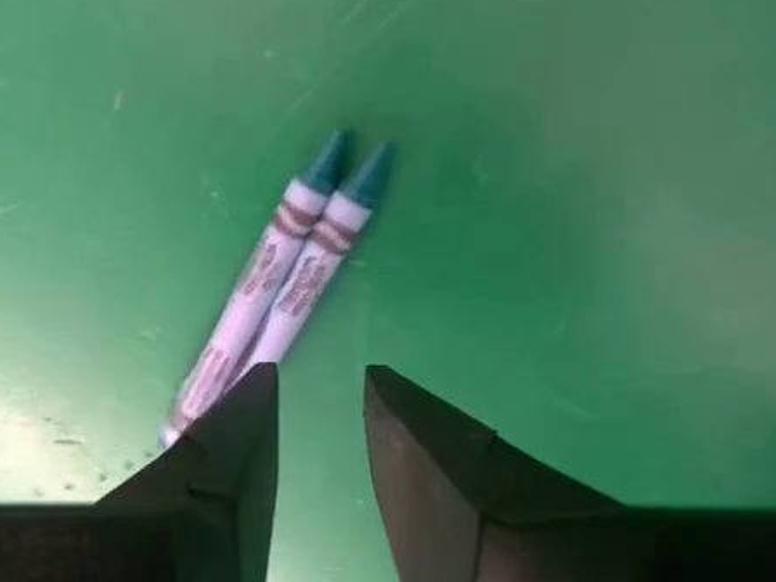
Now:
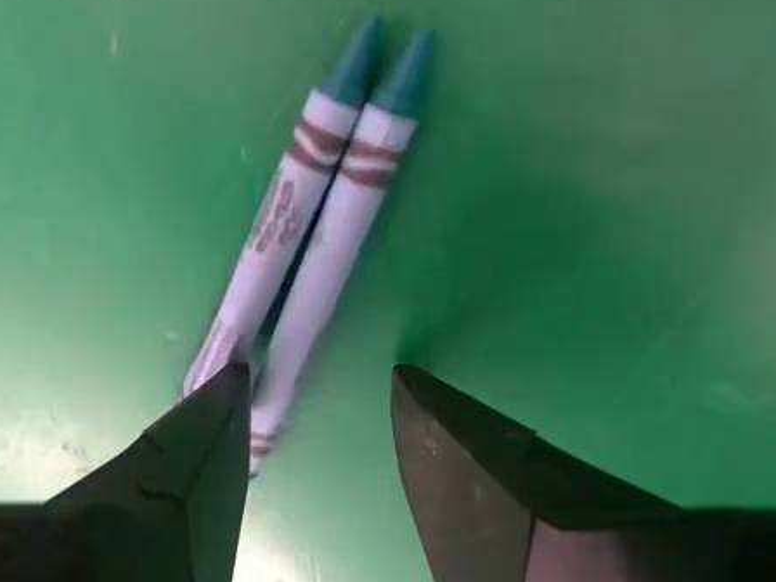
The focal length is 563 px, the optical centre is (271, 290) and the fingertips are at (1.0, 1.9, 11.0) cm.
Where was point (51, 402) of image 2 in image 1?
[38, 382]
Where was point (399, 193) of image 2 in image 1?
[355, 257]
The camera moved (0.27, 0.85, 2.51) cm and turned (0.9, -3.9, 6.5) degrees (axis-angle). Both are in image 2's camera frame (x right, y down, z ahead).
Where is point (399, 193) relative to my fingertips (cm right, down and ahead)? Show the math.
Same point in image 1: (355, 257)
Lens distortion: small
With the camera's turn undone = (355, 257) rotated by (-0.9, 3.9, -6.5) degrees = (391, 254)
Parallax in y = 254 − 193 = 61 px
Pixels from centre = 254 − 290 = -36 px
Depth = (focal length × move down − pixels from centre × move ahead) ÷ parallax = (563 × 0.85 − (-36) × 2.51) ÷ 61 = (478.55 − (-90.36)) ÷ 61 = 568.91 ÷ 61 = 9.3 cm
Right of the camera = (x − centre x) × depth ÷ focal length = (399 − 271) × 9.3 ÷ 563 = 2.1 cm
Down from the camera = (y − centre y) × depth ÷ focal length = (193 − 290) × 9.3 ÷ 563 = -1.6 cm
Offset = (right, down, depth) − fingertips = (2.1, -1.6, 9.3) − (1.0, 1.9, 11.0) = (1.1, -3.5, -1.7) cm
Between the fingers? no
